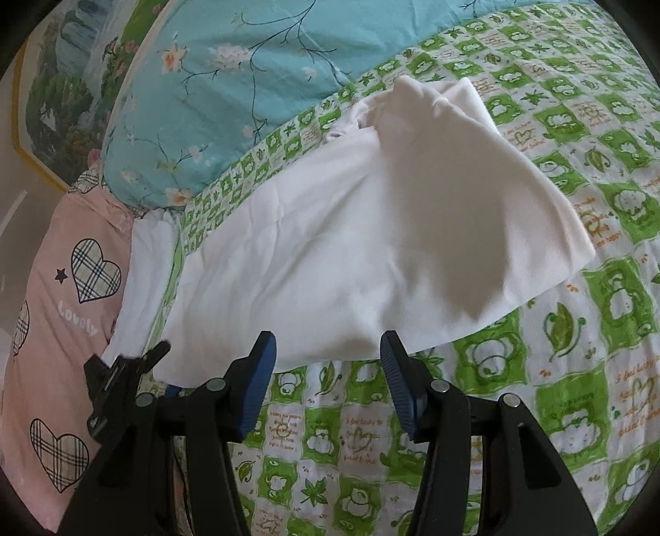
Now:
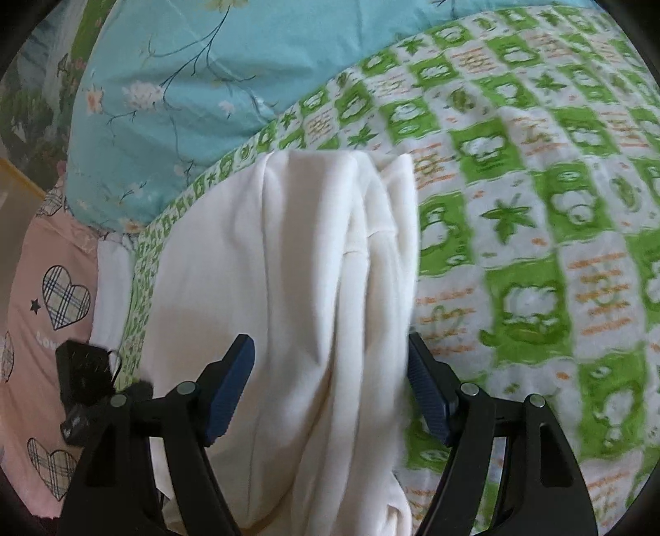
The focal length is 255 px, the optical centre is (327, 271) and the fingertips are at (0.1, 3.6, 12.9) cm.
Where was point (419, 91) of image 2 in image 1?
[465, 57]
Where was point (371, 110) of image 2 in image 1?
[437, 66]
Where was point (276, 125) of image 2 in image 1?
[355, 84]
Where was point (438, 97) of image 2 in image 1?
[478, 58]
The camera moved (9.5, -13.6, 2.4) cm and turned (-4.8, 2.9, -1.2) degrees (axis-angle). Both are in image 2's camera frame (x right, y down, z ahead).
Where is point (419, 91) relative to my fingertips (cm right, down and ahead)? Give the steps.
Match in image 1: (465, 57)
Lens distortion: too large to triangulate
Depth by eye ~ 15.1 cm
Right of the camera ~ 7.2 cm
Down from the camera ~ -14.0 cm
Offset = (right, down, depth) - fingertips = (7.2, -14.0, 15.1) - (0.1, 3.6, 12.9) = (7.1, -17.6, 2.2) cm
Would the fingertips close on that exact spot? no
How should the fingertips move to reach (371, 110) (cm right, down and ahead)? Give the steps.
Match in image 1: (437, 66)
Lens distortion: too large to triangulate
Depth by eye ~ 17.6 cm
Right of the camera ~ 3.6 cm
Down from the camera ~ -13.3 cm
Offset = (right, down, depth) - fingertips = (3.6, -13.3, 17.6) - (0.1, 3.6, 12.9) = (3.5, -16.9, 4.7) cm
Would the fingertips close on that exact spot? no
